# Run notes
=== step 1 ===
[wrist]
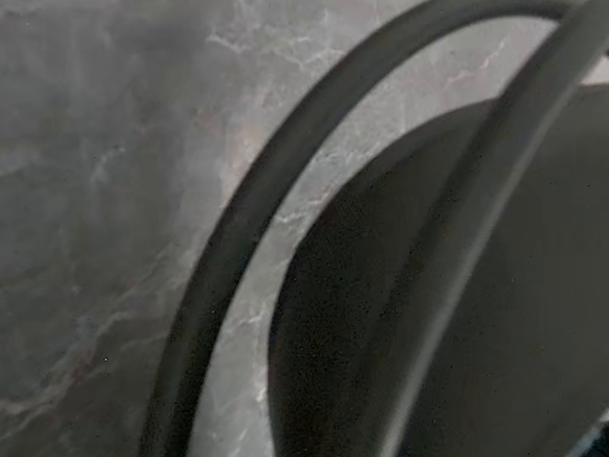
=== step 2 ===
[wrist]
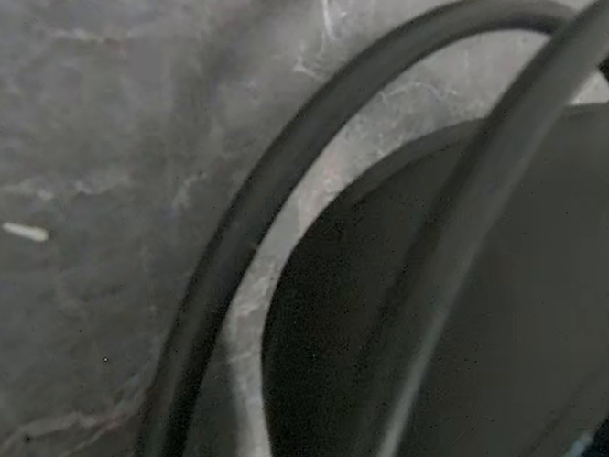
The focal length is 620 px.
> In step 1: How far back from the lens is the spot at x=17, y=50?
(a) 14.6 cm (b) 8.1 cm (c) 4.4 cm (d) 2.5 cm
(b)
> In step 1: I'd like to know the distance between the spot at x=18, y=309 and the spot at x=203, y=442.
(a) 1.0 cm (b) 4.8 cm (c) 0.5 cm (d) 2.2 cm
(b)
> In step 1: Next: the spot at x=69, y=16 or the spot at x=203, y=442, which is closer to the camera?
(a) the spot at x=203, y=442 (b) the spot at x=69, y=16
(b)
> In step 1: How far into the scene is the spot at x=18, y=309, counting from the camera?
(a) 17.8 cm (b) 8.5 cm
(b)
